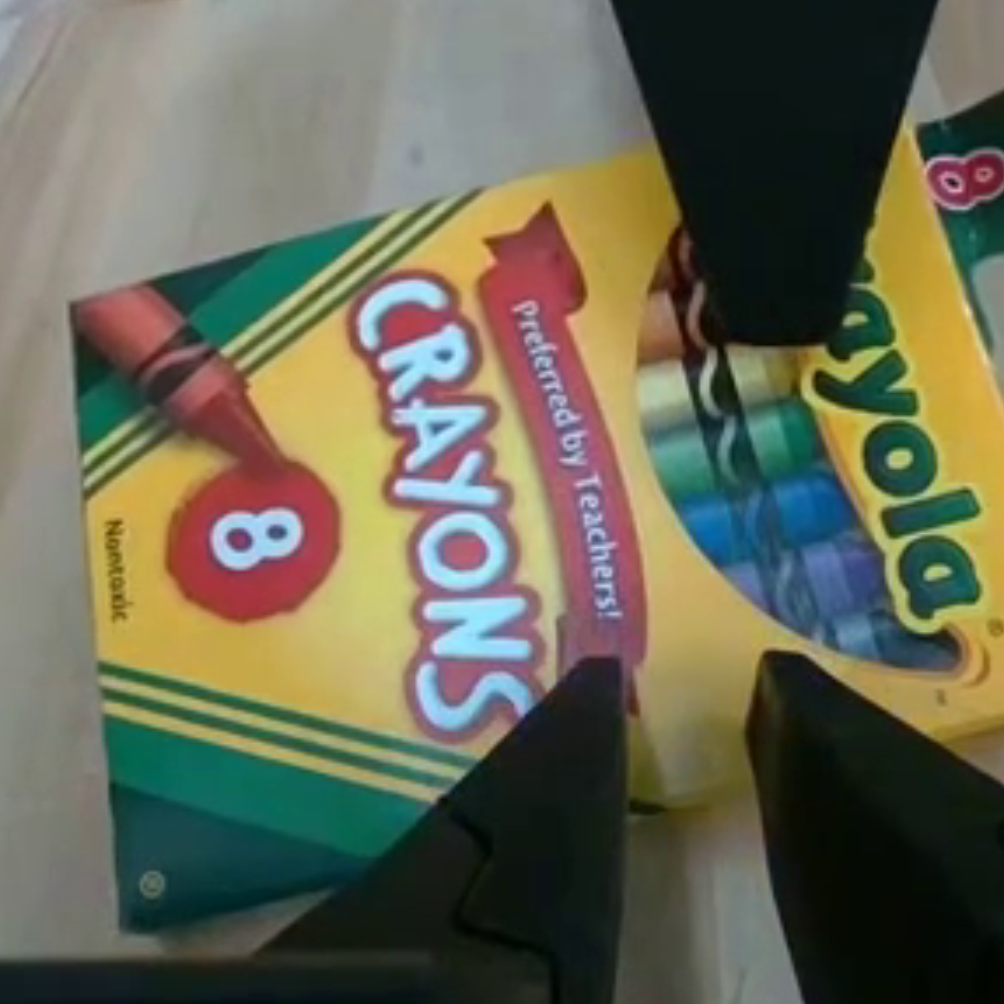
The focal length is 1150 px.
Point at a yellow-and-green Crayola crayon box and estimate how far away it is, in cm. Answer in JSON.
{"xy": [446, 470], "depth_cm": 11.4}
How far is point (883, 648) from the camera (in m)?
0.104
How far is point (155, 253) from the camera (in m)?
0.154
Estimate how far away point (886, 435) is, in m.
0.110
